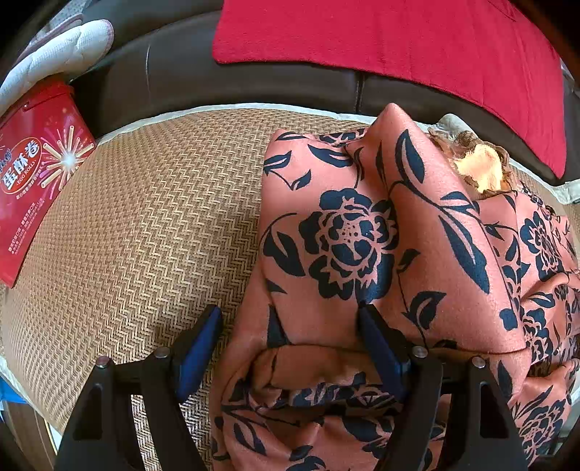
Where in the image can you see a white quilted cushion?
[62,47]

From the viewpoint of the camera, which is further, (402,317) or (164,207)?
(164,207)

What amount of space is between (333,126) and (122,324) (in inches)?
11.17

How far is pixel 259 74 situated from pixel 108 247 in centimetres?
30.2

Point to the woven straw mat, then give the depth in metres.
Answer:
[138, 225], 0.156 metres

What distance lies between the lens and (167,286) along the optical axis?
136 millimetres

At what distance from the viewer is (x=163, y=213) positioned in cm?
16.2

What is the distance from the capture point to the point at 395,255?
0.360 ft

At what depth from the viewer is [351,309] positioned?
0.357 feet

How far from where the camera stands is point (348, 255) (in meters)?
0.118

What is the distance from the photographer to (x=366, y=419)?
0.293 feet

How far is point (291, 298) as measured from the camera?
114mm

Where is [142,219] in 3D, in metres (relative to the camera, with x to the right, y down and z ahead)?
(-0.125, -0.023, 0.158)

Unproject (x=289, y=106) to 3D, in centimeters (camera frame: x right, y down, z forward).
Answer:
(0.1, -20.0, 27.1)

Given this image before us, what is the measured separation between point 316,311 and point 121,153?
12.01 inches

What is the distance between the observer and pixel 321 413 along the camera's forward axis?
97 millimetres

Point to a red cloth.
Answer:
[417, 47]

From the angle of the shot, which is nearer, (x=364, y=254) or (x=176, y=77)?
(x=364, y=254)

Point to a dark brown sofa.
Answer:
[174, 69]

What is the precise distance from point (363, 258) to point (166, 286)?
0.420 ft

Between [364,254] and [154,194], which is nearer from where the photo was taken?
[364,254]

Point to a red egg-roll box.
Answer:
(40, 170)
